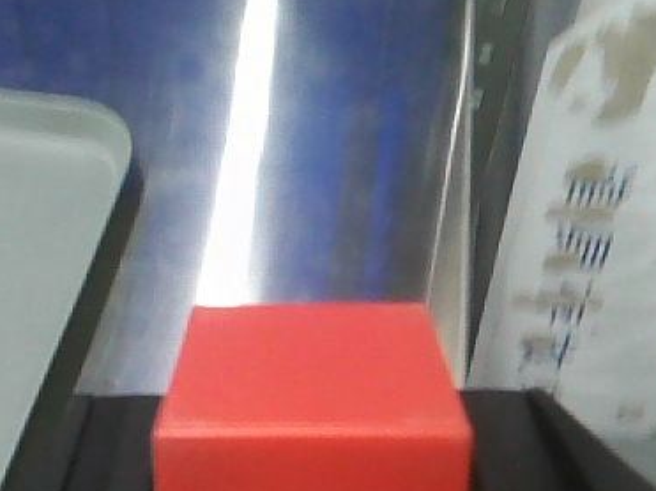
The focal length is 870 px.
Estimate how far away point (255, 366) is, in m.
0.097
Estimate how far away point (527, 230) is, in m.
0.945
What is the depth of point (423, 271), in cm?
34.9
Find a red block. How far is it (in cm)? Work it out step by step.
Position in the image: (313, 438)
Opposite edges: (156, 486), (467, 486)
Size in pixels = 467 - 156 = 311 px
True size ≈ 3.1 cm
Depth = focal length × true size / size in pixels = 870 × 3.1 / 311 = 8.7 cm
